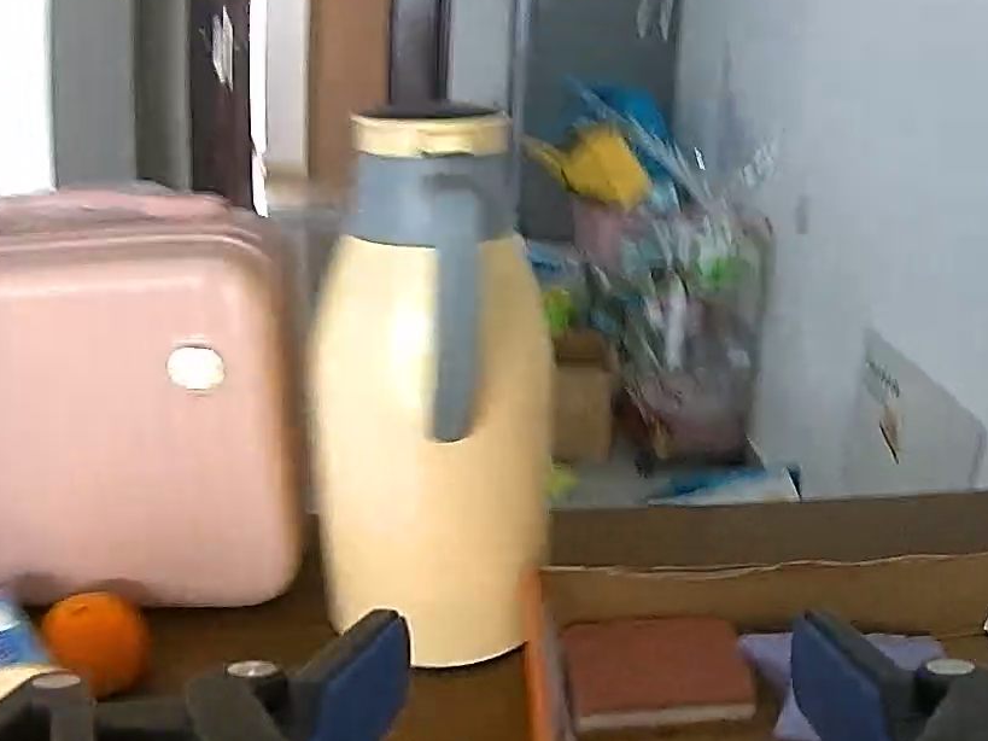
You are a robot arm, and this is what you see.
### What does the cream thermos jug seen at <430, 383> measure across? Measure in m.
0.133 meters

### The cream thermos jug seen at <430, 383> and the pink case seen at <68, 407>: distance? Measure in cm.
22.5 centimeters

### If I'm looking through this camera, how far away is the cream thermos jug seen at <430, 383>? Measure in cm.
42.3 centimeters

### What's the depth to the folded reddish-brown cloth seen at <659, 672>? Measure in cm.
48.5 centimeters

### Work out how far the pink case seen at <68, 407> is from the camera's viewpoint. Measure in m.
0.452 meters

